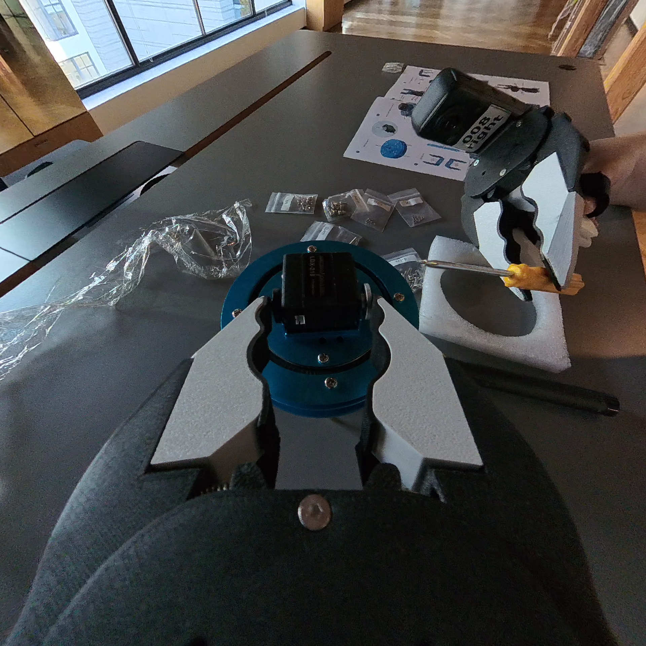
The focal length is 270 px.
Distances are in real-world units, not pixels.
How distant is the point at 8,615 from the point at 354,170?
1.626 feet

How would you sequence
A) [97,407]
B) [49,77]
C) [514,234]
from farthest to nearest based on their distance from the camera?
[49,77], [514,234], [97,407]

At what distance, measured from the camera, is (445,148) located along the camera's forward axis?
0.404 metres

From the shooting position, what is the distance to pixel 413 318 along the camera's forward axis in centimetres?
16.4

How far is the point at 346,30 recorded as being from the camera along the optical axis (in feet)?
15.374

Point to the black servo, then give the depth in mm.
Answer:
[320, 292], 142 mm

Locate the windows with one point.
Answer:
[140,31]

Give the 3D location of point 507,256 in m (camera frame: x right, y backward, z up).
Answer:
(0.145, -0.212, 0.052)

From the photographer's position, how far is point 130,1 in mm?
2798

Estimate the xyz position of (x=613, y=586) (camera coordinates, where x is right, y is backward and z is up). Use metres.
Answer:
(0.164, -0.154, -0.150)

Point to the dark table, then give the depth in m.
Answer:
(349,122), 0.464 m

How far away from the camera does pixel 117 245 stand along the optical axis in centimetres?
30.4

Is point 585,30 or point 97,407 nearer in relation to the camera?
point 97,407

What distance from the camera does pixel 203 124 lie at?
467mm

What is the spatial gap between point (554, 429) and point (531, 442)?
0.022 m

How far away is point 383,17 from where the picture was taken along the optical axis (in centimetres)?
490.8

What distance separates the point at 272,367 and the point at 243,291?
58mm

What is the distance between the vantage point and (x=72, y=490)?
182 millimetres

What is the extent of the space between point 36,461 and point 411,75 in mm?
829

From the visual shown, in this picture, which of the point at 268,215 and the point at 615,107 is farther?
the point at 615,107
